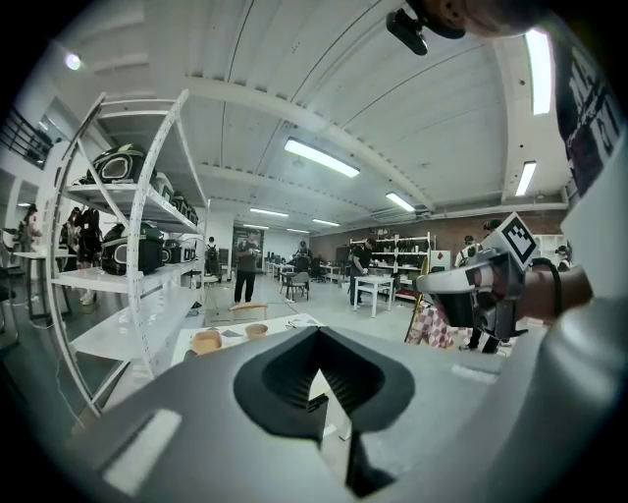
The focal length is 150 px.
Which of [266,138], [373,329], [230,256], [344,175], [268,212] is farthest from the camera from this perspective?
[230,256]

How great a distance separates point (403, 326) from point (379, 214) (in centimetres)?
341.4

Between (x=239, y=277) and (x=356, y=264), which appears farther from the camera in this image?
(x=356, y=264)

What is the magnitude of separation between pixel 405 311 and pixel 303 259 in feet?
10.097

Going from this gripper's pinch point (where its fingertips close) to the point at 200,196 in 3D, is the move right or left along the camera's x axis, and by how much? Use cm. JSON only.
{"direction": "left", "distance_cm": 138.2}

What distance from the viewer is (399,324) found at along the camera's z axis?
234.4 centimetres

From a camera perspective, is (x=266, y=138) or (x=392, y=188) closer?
(x=266, y=138)

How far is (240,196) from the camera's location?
410.4 centimetres

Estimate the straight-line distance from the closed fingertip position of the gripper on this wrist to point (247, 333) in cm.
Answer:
70.2

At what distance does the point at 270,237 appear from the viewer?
5.333 metres

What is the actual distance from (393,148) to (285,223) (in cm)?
411.5

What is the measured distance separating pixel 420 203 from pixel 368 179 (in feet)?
6.117

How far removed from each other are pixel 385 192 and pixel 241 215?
15.673 ft

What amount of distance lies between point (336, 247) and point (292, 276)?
2392mm

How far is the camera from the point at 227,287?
4.126 m

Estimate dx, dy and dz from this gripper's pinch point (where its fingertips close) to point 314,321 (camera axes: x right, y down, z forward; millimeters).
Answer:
(-9, 392, 793)

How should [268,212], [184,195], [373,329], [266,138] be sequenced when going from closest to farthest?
[184,195] → [266,138] → [373,329] → [268,212]

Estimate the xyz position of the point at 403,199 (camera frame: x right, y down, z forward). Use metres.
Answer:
(1.909, -1.129, 2.803)

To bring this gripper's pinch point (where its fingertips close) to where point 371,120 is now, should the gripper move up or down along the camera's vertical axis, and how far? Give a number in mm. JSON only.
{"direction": "up", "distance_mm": 1681}

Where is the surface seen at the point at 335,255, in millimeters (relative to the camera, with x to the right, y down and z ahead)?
(763, 128, 5484)

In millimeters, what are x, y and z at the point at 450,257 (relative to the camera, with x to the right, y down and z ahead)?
(3359, 132, 2900)

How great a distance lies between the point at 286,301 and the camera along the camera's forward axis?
3.489m

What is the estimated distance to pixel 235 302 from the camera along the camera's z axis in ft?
9.908

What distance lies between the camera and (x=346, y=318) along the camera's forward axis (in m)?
2.684

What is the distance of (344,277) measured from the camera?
17.929ft

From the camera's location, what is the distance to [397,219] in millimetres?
4295
